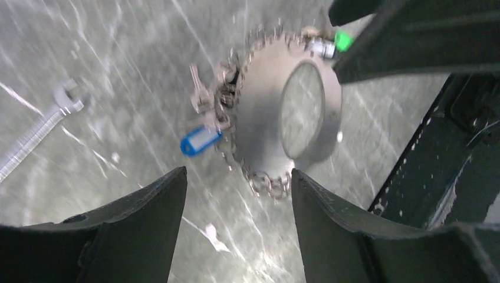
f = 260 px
When the green tag at (341, 35) is pulled away from the small key at (202, 97), which side of the green tag at (341, 35) goes first, right or left? right
Is it a mistake to think the blue-tagged key at (203, 137) is smaller in real life than the metal plate at (276, 60)? no
Which way, leftward or rightward in the camera's view, must the green tag at (341, 35) be slid to knock into the blue-tagged key at (203, 137)? leftward
If someone viewed this photo upside down, would the green tag at (341, 35) look lower than the blue-tagged key at (203, 137) to them? yes
